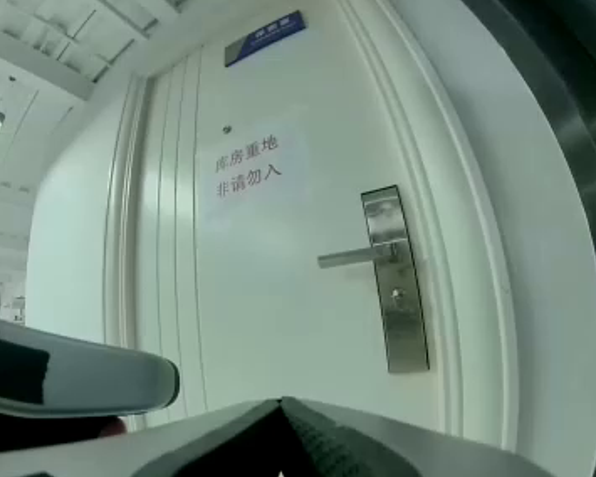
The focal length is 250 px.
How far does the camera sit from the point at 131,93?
96.1cm

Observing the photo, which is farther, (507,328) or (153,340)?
(153,340)

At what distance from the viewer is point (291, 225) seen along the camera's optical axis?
1.754ft

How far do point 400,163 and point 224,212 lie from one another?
41.3 centimetres

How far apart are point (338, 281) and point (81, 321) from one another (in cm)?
98.3

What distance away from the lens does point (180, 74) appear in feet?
2.951

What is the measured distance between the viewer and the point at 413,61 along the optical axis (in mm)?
452

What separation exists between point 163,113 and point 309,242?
81.2 centimetres

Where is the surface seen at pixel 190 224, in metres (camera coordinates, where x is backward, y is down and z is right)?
(-0.662, -0.044, -0.292)

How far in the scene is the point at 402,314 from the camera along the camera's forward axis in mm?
397

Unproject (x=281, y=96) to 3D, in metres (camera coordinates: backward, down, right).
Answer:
(-0.637, -0.373, -0.040)

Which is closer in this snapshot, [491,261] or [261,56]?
[491,261]

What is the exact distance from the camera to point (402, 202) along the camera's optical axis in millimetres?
450

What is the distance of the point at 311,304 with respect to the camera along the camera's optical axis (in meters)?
0.475

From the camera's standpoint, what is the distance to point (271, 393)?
0.458m

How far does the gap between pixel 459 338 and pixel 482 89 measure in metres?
0.451

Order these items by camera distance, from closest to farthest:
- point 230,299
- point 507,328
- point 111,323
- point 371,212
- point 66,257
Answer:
point 507,328 < point 371,212 < point 230,299 < point 111,323 < point 66,257

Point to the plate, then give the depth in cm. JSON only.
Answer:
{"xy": [395, 279], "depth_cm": 41.6}
